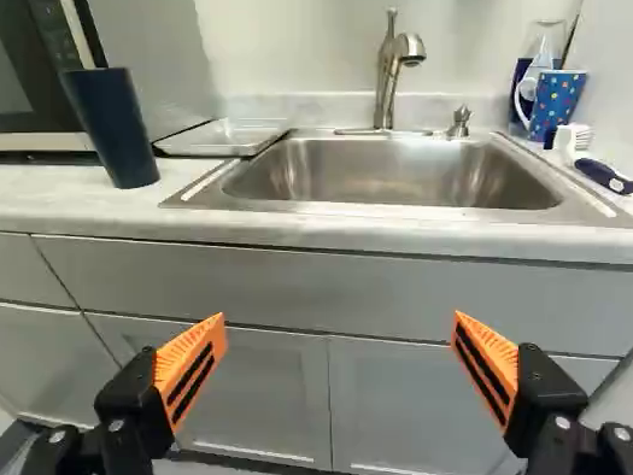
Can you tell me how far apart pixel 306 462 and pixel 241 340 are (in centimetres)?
40.9

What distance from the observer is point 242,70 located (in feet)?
2.73

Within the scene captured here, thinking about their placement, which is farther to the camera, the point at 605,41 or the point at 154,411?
the point at 605,41

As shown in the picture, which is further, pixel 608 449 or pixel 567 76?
pixel 567 76

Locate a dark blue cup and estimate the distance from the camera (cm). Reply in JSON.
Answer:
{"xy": [115, 128], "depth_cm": 43.0}

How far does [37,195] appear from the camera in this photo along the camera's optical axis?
472 millimetres

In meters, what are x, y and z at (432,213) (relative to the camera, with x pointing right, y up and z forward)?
(0.148, 0.030, 0.358)

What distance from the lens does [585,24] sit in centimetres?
56.3

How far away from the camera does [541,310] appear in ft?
1.16

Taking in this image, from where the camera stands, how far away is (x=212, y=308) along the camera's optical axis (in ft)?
1.54

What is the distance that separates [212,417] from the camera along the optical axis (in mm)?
640

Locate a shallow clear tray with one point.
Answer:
[220,138]

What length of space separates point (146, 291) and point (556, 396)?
529 mm

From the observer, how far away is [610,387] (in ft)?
1.31

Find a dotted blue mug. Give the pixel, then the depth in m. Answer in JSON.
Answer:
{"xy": [558, 100], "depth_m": 0.563}

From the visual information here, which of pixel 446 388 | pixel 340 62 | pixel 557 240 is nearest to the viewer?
pixel 557 240

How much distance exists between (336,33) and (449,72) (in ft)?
1.00

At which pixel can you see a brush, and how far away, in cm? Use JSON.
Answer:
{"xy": [597, 171], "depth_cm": 40.5}

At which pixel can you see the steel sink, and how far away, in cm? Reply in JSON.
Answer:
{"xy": [392, 174], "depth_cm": 72.8}

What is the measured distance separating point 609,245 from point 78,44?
0.77m

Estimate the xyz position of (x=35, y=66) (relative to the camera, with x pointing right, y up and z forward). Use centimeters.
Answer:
(-45.5, 27.6, 49.3)

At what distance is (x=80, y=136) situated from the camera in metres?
0.56
